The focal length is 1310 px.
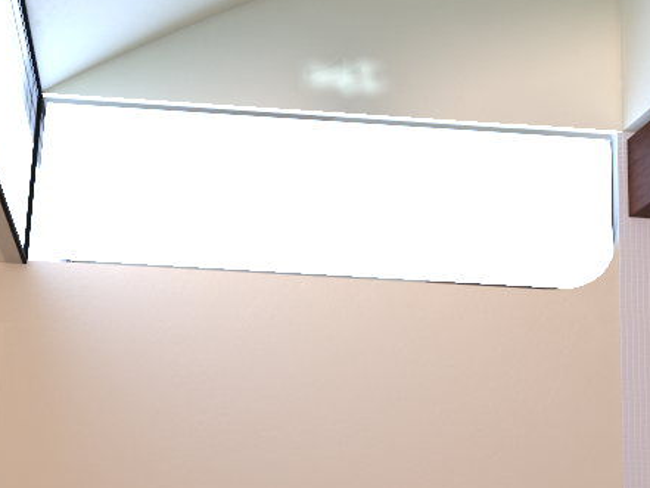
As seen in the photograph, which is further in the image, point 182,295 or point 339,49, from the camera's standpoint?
point 339,49

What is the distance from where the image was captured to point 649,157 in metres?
4.51

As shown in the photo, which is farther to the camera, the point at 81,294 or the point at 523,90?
the point at 523,90

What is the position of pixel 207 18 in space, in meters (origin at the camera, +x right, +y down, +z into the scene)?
(-0.42, -0.80, 4.65)

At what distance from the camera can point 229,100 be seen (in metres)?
4.57

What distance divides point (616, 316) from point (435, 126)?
35.9 inches

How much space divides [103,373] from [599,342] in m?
1.68

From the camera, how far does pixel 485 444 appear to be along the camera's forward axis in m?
4.36

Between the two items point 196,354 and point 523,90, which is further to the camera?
point 523,90

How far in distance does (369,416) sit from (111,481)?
2.87ft

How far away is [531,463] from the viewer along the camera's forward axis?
14.3 ft

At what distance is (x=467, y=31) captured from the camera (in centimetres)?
478

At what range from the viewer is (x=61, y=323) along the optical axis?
4256 mm

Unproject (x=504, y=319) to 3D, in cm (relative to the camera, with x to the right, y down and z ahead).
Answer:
(61, 26, 448)

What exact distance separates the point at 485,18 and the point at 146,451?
1983 millimetres

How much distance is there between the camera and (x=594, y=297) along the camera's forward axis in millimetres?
4549

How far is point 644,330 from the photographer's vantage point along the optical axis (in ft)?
14.9

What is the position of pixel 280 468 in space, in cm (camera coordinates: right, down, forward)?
(-14, 73, 424)

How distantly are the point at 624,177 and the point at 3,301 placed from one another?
219 cm

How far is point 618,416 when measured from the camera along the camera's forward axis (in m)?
4.45

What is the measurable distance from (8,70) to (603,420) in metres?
2.26
